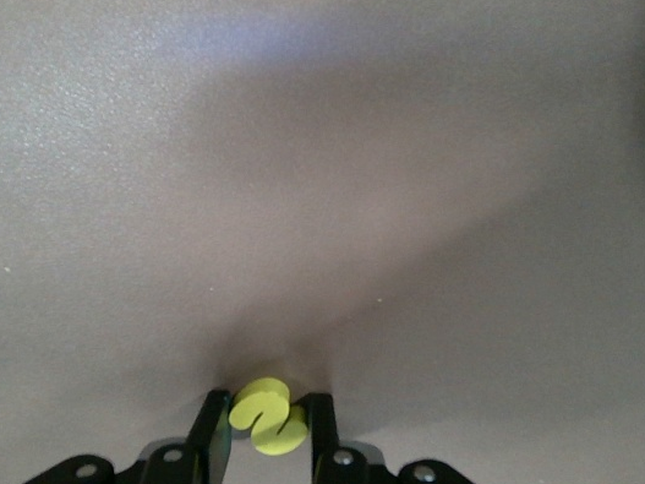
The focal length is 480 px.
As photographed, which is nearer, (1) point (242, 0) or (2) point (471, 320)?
(1) point (242, 0)

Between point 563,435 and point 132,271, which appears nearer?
point 132,271

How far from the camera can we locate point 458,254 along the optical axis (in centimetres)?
14.0

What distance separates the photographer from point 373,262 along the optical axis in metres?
0.14

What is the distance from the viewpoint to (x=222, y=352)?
0.15 m

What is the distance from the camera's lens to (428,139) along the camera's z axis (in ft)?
0.43

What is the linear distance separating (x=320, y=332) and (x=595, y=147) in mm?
94

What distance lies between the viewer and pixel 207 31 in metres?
0.12

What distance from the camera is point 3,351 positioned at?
14.7 centimetres

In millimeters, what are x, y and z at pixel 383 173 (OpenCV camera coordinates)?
(17, -19, 132)

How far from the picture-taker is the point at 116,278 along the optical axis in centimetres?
14.0

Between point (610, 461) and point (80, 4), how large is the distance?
8.45 inches

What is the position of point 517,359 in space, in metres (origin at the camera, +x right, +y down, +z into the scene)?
(0.061, 0.037, 0.151)

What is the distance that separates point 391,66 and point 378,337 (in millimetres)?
79

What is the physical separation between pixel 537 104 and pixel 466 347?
7.3 cm

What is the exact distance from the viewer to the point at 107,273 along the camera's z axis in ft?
0.46

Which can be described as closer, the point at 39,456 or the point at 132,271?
the point at 132,271

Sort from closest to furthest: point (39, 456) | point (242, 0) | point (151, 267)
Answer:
point (242, 0) < point (151, 267) < point (39, 456)

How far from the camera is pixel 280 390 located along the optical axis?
0.15 meters

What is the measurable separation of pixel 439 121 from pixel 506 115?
1.8 cm

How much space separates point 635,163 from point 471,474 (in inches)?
4.42

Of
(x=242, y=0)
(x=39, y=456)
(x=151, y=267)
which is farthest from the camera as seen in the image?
(x=39, y=456)

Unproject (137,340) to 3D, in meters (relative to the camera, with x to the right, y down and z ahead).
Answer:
(-0.058, 0.031, 0.147)
